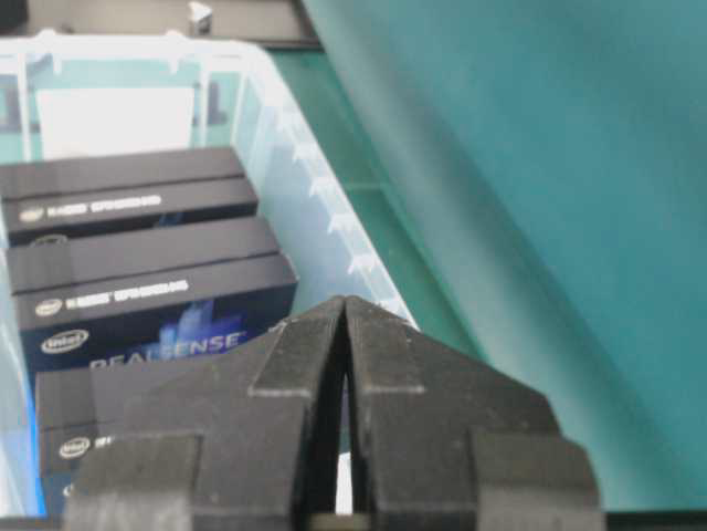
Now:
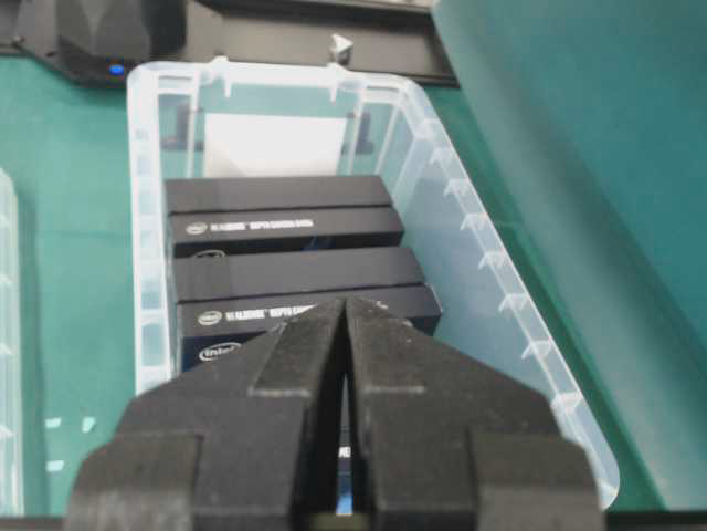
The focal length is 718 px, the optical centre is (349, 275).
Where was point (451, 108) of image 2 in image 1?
[318, 73]
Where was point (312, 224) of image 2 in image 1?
[159, 200]
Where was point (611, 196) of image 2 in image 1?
[471, 151]
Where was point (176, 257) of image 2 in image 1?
[11, 246]
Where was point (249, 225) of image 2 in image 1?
[90, 206]
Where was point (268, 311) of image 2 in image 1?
[113, 295]
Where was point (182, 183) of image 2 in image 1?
[15, 167]
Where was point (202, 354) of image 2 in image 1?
[45, 345]
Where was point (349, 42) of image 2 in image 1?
[208, 9]
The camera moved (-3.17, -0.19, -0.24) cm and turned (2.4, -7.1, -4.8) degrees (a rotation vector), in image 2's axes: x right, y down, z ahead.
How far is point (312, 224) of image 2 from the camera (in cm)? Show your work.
In image 1: (159, 200)
Lens distortion: small
Without the rotation = (159, 200) rotated by (-2.4, 7.1, 4.8) degrees = (258, 220)
Shift in x = 258 - 312 = -54 px
Pixels from centre = 258 - 349 = -91 px
Depth = (focal length × move right - pixels from centre × move ahead) / shift = (718 × (-3.17) - (-91) × (-0.24)) / (-54) = (-2276.06 - 21.84) / (-54) = -2297.9 / (-54) = 42.6 cm
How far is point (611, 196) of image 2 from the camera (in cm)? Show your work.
In image 1: (471, 151)
Lens distortion: small
Without the rotation = (471, 151) rotated by (-2.4, 7.1, 4.8) degrees = (573, 193)
Shift in x = 573 - 611 = -38 px
Pixels from centre = 573 - 349 = 224 px
Depth = (focal length × move right - pixels from centre × move ahead) / shift = (718 × (-3.17) - 224 × (-0.24)) / (-38) = (-2276.06 - (-53.76)) / (-38) = -2222.3 / (-38) = 58.5 cm
